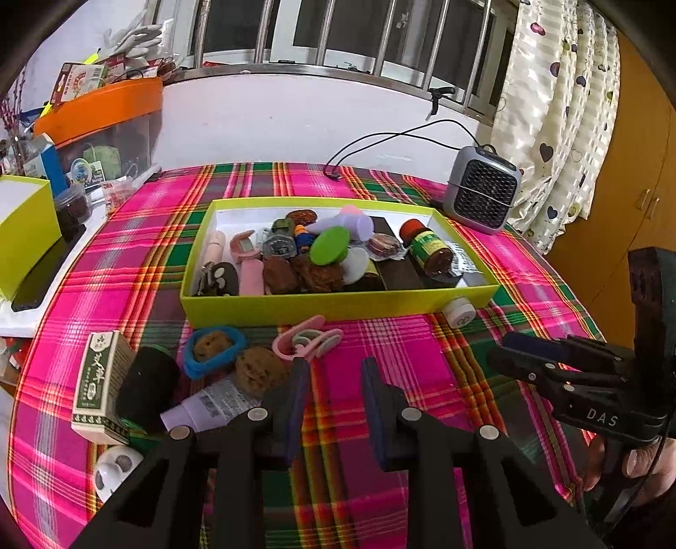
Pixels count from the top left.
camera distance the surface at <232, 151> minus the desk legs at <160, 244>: no desk legs in view
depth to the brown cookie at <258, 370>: 13.5 cm
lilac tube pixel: <207, 408>
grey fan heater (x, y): <484, 197>
